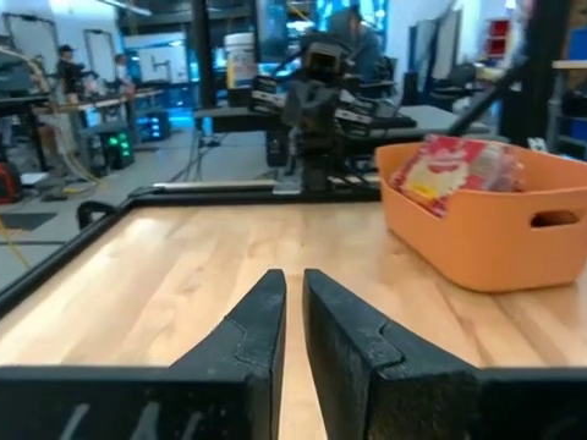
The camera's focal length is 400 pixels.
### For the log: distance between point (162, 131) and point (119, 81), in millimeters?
887 mm.

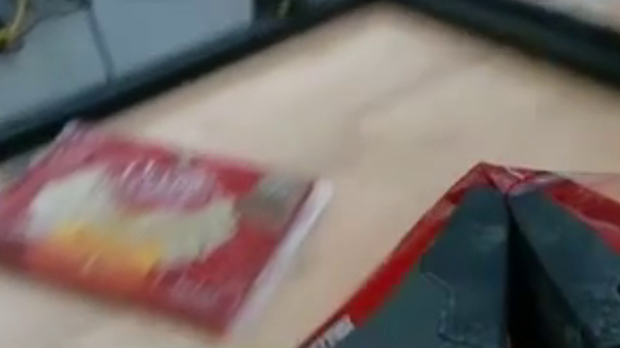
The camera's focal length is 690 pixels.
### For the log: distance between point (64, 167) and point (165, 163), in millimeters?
58 mm.

